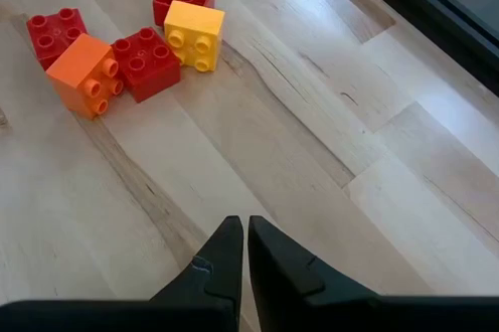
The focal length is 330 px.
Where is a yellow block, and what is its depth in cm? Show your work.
Pixel: (193, 21)
Opposite edges: (165, 30), (220, 43)
Span in the image = sqrt((220 - 165)^2 + (43 - 30)^2) = 57 px
Physical span ≈ 3.2 cm
Distance = focal length * physical span / span in the image = 330 * 3.2 / 57 = 18.5 cm
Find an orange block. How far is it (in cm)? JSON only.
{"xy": [81, 73], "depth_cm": 16.7}
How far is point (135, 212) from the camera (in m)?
0.17
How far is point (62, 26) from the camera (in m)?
0.19
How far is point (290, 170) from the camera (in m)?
0.19
